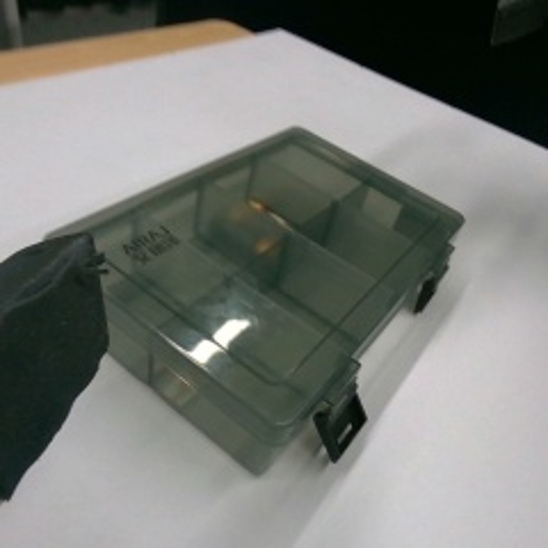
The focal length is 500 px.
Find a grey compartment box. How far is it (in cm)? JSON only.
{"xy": [272, 254], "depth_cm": 25.5}
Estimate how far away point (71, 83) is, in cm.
42.0
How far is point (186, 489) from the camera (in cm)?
19.5
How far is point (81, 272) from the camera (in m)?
0.079
